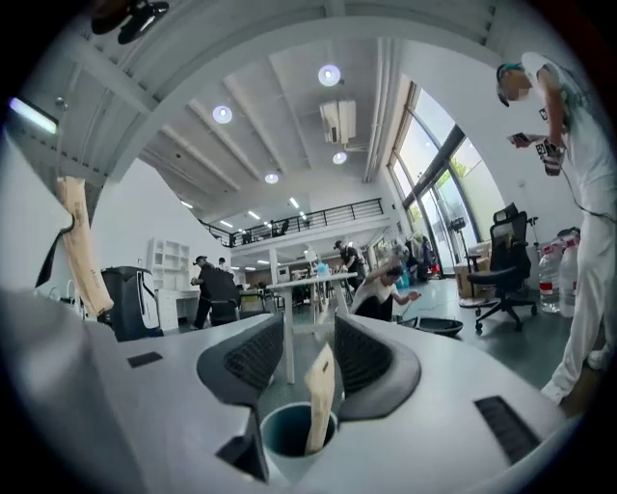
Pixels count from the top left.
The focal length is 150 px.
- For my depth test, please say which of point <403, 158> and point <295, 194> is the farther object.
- point <295, 194>
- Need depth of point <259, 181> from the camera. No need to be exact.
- 6.2 m
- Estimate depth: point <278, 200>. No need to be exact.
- 6.0 m
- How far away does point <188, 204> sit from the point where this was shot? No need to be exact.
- 5.5 m
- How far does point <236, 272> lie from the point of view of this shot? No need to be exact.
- 6.6 m
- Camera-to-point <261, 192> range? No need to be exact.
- 6.2 m
